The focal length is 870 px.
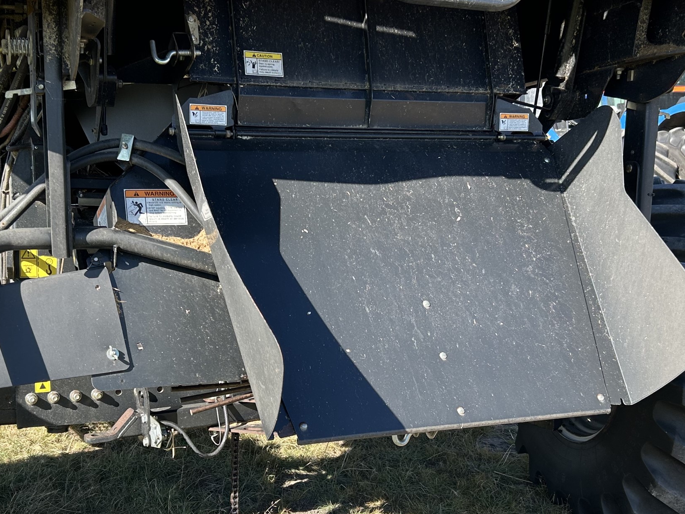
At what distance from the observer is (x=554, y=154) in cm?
288

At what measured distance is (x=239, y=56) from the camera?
99.5 inches

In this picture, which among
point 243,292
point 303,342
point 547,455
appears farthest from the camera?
point 547,455

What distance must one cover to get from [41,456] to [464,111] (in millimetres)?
2366

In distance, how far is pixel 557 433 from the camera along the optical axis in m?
3.39

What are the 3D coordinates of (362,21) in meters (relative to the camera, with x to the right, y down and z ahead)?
(0.06, -0.71, 2.71)

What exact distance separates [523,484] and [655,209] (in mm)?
1268

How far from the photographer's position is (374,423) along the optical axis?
2207 mm

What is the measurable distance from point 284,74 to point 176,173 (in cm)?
43

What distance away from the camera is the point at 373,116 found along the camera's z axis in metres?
2.72

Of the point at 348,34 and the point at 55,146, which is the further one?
the point at 348,34

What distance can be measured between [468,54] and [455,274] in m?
0.77

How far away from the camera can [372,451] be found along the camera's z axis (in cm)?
397

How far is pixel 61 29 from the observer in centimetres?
212

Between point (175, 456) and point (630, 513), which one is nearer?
point (630, 513)

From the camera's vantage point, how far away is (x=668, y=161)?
7174 millimetres

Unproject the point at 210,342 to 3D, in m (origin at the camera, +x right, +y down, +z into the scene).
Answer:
(-0.34, 0.22, 2.24)

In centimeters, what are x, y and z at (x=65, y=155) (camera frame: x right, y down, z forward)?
(-70, -26, 218)

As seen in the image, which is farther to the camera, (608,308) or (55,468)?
(55,468)

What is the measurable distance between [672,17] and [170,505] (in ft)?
7.87

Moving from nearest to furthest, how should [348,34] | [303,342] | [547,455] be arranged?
[303,342] → [348,34] → [547,455]

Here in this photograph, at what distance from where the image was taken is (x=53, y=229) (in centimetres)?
215

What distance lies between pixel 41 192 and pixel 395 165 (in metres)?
1.04
